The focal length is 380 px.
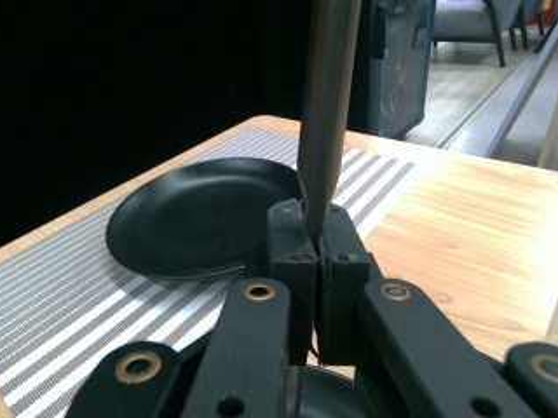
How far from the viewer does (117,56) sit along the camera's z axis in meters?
1.113

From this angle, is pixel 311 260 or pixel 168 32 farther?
pixel 168 32

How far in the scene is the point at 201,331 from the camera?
0.954ft

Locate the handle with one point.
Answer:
(326,105)

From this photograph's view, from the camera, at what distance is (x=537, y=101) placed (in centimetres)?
225.3

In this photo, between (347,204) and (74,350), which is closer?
(74,350)

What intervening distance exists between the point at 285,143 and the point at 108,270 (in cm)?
31.0

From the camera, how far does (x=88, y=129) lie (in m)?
1.113

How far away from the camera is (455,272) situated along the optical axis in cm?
31.6

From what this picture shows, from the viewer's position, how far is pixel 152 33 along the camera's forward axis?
1.173 m

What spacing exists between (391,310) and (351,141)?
0.499 m

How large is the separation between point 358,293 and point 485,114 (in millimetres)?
2488

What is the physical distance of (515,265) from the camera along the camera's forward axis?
316 mm

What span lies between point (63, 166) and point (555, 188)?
3.785ft

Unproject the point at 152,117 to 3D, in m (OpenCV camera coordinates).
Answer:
(-0.425, -0.308, 1.263)

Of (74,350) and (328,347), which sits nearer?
(328,347)

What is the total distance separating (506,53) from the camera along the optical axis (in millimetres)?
3188

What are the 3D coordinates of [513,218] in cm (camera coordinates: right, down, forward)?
(22.6, 0.9, 36.7)
